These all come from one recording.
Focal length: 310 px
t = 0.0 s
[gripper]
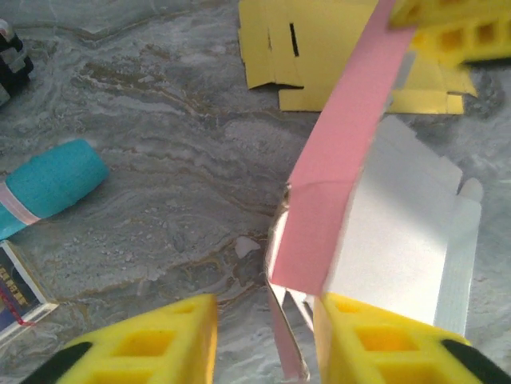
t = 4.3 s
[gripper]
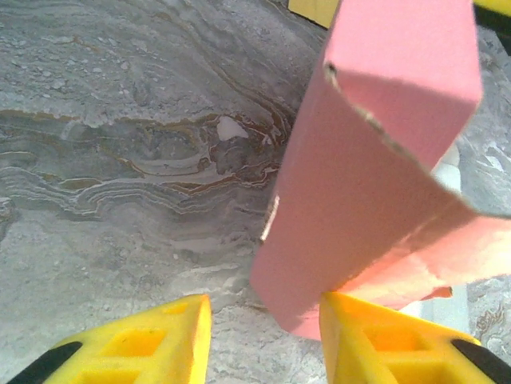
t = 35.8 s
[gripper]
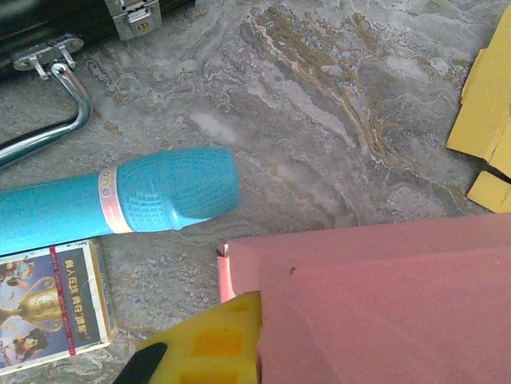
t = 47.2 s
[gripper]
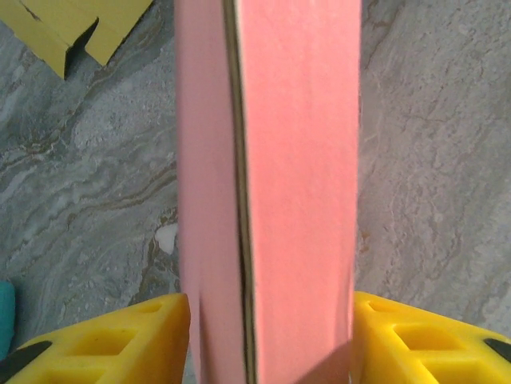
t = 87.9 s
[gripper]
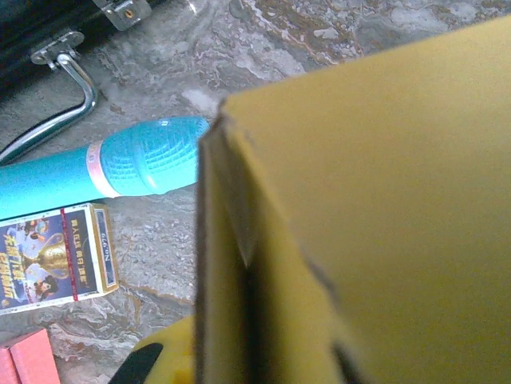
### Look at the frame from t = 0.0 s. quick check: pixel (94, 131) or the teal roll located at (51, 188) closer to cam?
teal roll located at (51, 188)

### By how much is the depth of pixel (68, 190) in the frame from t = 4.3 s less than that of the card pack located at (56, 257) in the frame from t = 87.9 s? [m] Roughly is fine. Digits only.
0.05

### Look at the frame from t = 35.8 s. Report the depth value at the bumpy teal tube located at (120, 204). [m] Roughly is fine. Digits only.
0.16

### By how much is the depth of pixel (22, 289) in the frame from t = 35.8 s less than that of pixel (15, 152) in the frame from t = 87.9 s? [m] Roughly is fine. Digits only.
0.05

